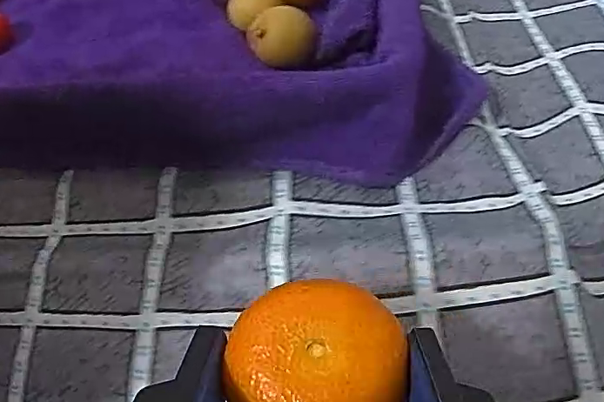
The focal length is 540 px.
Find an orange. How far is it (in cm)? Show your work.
Location: (316, 353)
Edge pixels: (224, 371), (407, 371)
Apparent size = 407 - 224 = 183 px
Actual size ≈ 3.7 cm
Depth = focal length × actual size / apparent size = 540 × 3.7 / 183 = 10.9 cm
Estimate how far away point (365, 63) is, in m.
0.202
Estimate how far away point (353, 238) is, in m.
0.166
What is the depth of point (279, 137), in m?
0.176
